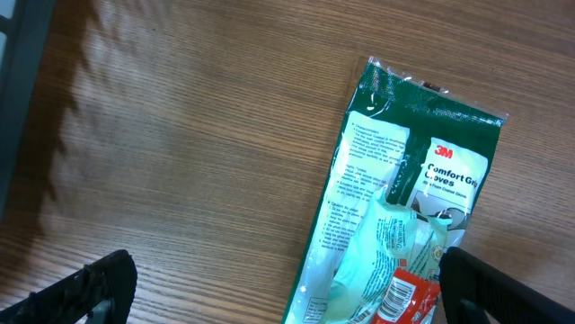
[request] How much space is there between your fingertips and the packet at x=414, y=153, in centimeters? Digits only.
[reply] 18.5
